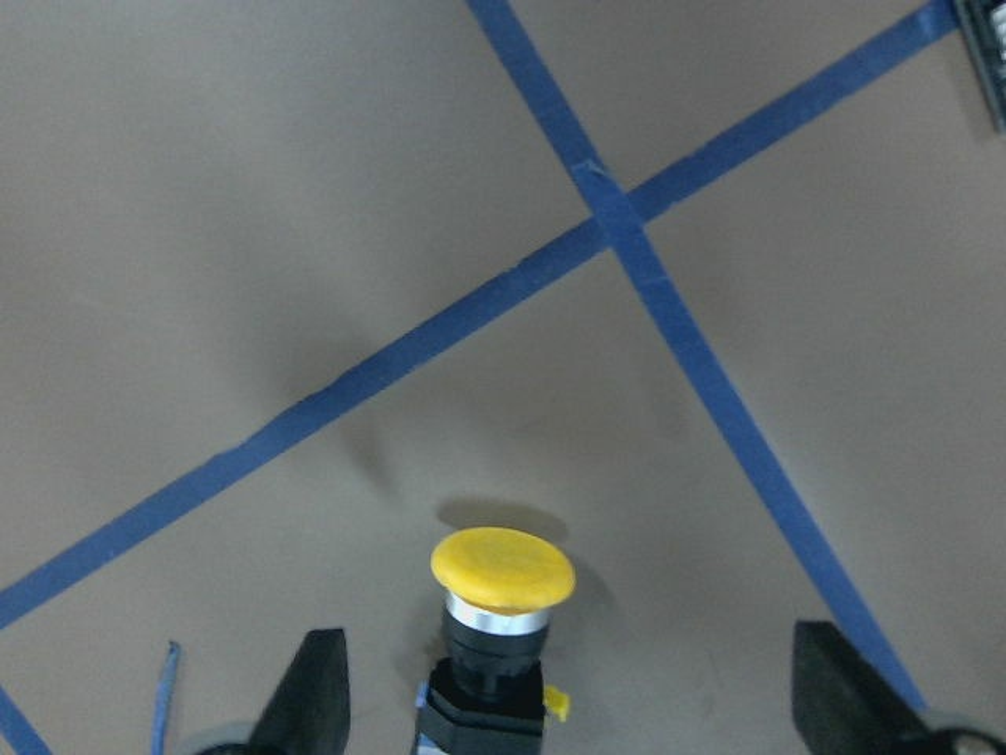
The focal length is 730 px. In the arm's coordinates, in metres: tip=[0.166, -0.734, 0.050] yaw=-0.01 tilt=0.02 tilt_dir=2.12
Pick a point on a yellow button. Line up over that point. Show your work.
Yellow button: pixel (500, 570)
Spot straight below the gripper: (557, 593)
Error right in the picture ≈ -0.015 m
Error up in the picture ≈ 0.006 m
Picture right, in the arm's axes = (cos(yaw), sin(yaw)) = (cos(-0.01), sin(-0.01)) = (1.000, -0.010)
Picture up, in the arm's axes = (-sin(yaw), cos(yaw)) = (0.010, 1.000)
Move = error right × picture right + error up × picture up = -0.015 × (1.000, -0.010) + 0.006 × (0.010, 1.000) = (-0.015, 0.006) m
New position = tip + move = (0.166, -0.734) + (-0.015, 0.006) = (0.151, -0.728) m
Length of the move = √((-0.015)² + 0.006²) = 0.016 m
Already lined up (within 0.02 m)? 0.016 < 0.02, so yes
